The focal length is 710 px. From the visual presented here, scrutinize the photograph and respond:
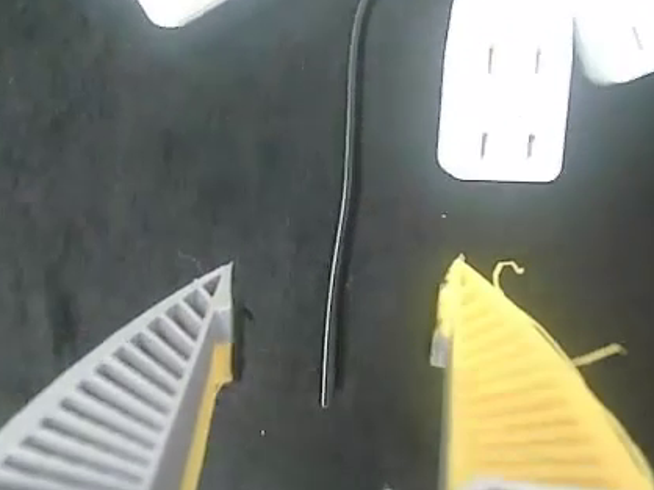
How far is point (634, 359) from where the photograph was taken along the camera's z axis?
0.217 metres

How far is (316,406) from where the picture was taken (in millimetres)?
221

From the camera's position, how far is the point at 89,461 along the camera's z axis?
8.6cm

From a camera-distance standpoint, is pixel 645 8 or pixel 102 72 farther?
pixel 102 72

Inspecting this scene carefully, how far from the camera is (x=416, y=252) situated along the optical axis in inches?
8.17

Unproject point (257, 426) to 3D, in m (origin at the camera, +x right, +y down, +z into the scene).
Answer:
(-0.021, 0.055, 0.224)

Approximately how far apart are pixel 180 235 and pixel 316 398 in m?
0.064

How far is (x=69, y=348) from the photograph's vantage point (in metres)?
0.216

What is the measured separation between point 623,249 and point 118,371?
157 mm

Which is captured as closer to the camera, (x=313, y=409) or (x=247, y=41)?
(x=247, y=41)

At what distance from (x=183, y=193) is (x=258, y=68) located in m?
0.042

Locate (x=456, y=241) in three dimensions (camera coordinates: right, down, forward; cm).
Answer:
(3.7, -0.1, 20.7)

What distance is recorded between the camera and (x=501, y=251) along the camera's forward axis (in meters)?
0.207

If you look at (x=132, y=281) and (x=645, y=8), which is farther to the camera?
(x=132, y=281)

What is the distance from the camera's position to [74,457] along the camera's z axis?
0.086 metres

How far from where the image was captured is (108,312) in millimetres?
213

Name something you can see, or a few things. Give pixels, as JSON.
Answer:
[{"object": "thin black cord", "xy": [346, 177]}]

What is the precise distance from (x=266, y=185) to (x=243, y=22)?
0.150 feet
